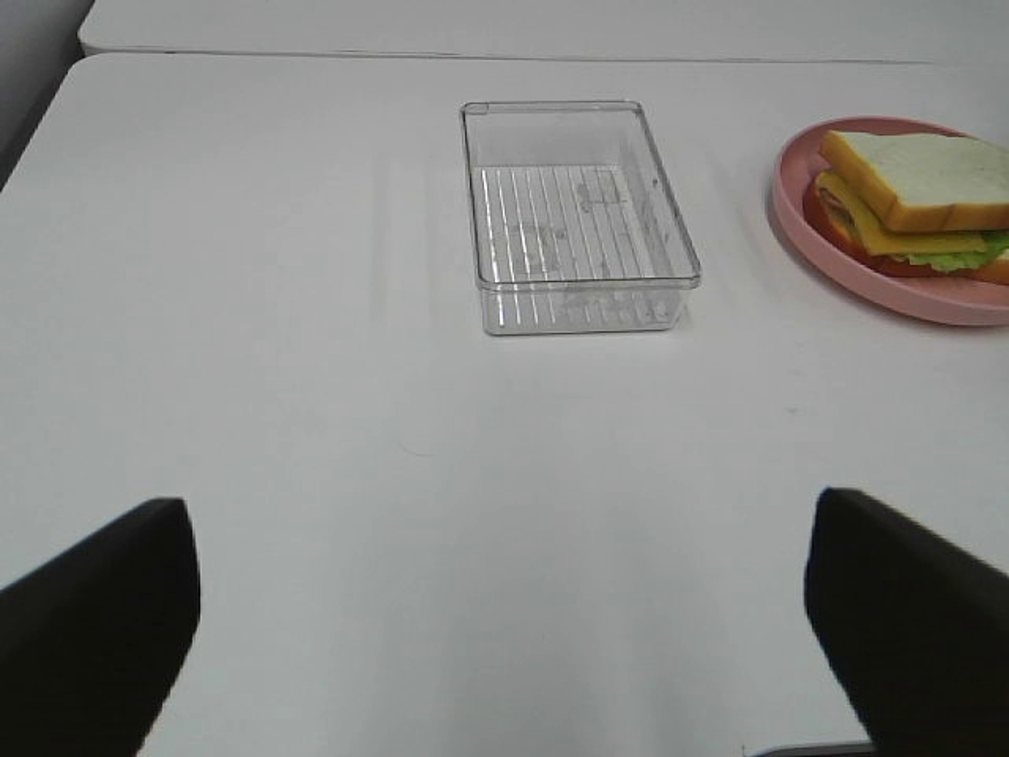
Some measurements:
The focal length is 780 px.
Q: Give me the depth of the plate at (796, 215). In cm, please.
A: 53.2
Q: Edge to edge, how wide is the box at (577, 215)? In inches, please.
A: 5.8
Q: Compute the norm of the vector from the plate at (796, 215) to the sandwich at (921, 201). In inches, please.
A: 2.9
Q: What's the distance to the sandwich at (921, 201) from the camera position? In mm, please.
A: 494
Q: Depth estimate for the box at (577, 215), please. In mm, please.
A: 561
